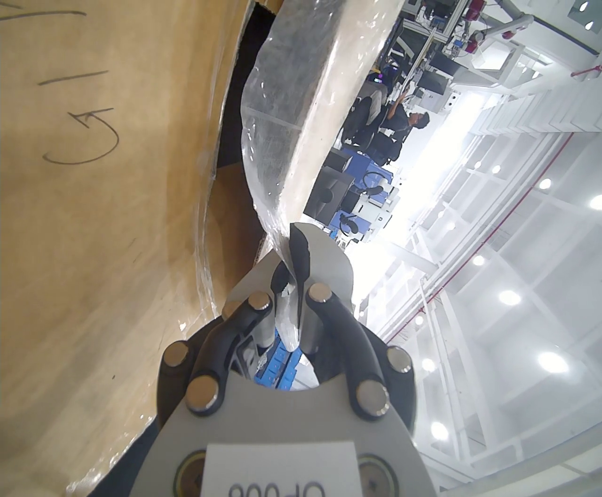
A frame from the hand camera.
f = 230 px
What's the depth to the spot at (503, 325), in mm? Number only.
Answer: 3254
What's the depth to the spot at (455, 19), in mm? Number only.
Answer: 2275
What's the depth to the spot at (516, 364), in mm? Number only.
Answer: 2842
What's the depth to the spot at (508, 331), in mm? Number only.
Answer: 3132
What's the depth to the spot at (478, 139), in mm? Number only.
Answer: 5056
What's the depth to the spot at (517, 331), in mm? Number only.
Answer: 2993
